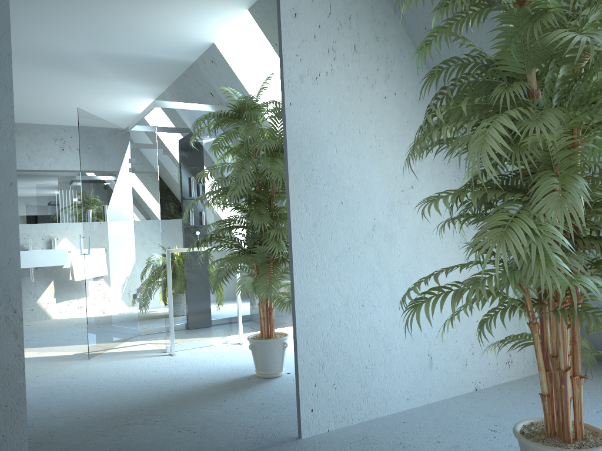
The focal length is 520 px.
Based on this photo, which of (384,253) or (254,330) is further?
(384,253)

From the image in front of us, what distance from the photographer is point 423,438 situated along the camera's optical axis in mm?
2317

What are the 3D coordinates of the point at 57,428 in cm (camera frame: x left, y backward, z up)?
(89, -190, -74)

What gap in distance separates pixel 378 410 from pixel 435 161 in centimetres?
135

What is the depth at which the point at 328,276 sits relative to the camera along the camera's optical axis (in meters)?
2.48

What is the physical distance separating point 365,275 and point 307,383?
0.59 meters

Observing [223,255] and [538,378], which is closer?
[223,255]

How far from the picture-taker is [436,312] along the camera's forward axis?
2.82m

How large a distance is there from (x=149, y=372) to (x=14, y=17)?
1.41 metres

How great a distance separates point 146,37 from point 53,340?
1.23 meters

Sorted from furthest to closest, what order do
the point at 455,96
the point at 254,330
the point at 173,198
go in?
the point at 254,330, the point at 173,198, the point at 455,96

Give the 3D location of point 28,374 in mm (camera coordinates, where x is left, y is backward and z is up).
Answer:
(971, -1859, -533)

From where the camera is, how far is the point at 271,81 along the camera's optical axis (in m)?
2.39

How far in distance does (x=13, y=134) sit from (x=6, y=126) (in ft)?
0.11

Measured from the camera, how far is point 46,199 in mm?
1907

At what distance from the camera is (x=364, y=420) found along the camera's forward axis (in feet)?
8.39

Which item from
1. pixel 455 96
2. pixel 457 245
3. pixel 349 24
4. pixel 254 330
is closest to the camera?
pixel 455 96

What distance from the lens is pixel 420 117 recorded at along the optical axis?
2.81 m

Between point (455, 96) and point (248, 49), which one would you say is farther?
point (248, 49)

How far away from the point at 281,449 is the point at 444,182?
1.62 m

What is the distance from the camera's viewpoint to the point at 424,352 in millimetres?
2764

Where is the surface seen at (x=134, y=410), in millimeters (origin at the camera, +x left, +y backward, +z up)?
(650, -2034, -721)

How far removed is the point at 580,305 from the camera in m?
1.63
